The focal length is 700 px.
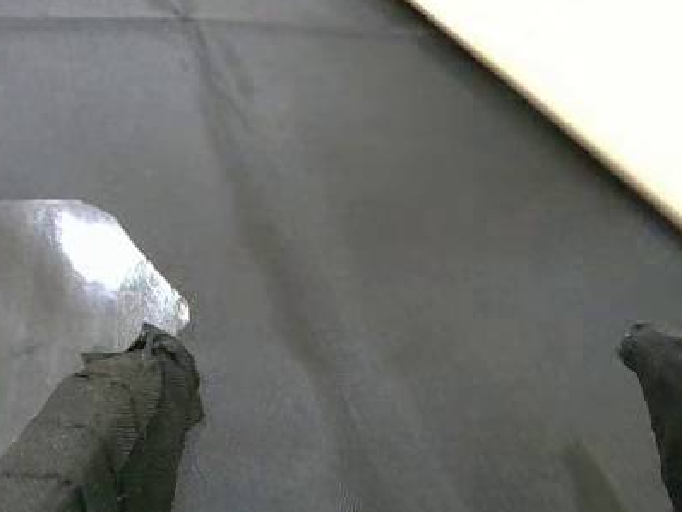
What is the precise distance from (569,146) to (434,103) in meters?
0.043

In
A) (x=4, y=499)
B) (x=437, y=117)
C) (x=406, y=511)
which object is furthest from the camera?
(x=437, y=117)

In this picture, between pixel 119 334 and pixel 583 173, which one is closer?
pixel 119 334

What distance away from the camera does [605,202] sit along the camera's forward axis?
7.60 inches

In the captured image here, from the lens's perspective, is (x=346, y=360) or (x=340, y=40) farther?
(x=340, y=40)

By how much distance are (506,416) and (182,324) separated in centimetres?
6.5

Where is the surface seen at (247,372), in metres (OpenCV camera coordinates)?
(-0.017, 0.022, 0.129)

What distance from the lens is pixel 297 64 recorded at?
0.704 ft

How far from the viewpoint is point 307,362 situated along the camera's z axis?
0.134 metres

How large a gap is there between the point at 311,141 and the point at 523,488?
10.8cm

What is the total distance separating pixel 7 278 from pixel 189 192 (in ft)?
0.149

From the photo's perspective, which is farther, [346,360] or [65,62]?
[65,62]

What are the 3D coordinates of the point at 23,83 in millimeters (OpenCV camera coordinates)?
(-80, -44, 181)

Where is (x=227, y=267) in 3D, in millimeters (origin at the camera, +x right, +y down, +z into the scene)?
(-24, 3, 148)

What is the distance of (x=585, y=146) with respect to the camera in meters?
0.202

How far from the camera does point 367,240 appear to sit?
0.545 feet

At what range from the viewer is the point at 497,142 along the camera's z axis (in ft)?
0.671

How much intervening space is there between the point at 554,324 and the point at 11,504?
12.4 cm

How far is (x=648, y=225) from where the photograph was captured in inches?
7.44

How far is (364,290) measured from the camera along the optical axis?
0.153 metres

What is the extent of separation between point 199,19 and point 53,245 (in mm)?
111

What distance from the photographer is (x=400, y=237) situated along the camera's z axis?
0.557 ft

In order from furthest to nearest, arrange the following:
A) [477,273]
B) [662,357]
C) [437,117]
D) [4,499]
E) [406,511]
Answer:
[437,117] > [477,273] > [406,511] > [662,357] > [4,499]
